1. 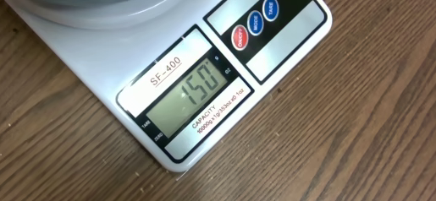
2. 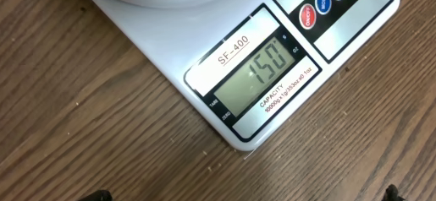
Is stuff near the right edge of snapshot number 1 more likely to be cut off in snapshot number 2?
Yes.

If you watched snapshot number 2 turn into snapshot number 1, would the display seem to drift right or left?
Left.

